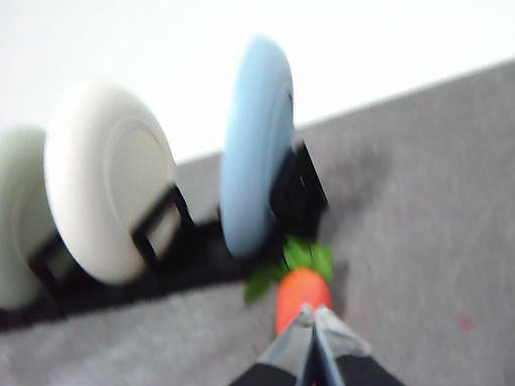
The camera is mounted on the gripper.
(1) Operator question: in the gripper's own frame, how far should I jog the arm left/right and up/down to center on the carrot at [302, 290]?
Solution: Left 0.009 metres, down 0.088 metres
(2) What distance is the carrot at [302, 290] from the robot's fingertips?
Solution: About 0.201 metres
